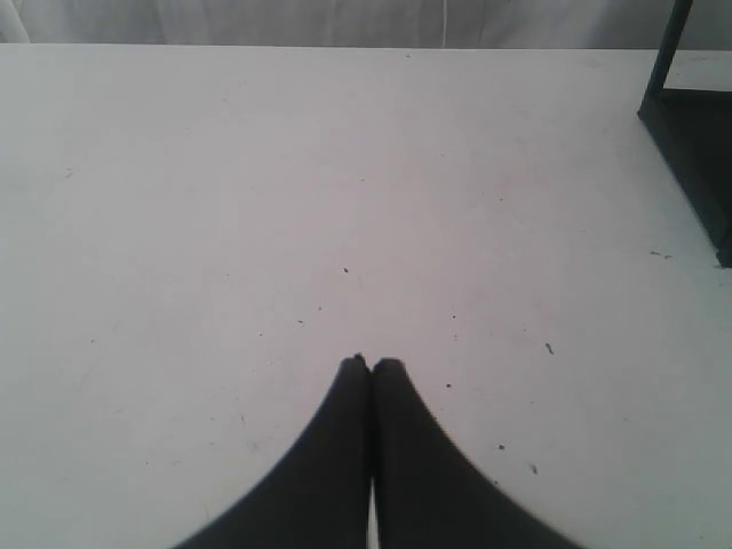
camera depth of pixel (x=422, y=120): 57.2 cm
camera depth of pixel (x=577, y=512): 26.0 cm
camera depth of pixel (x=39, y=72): 64.9 cm
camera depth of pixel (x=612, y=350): 34.3 cm
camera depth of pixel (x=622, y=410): 30.9 cm
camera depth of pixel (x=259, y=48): 71.0 cm
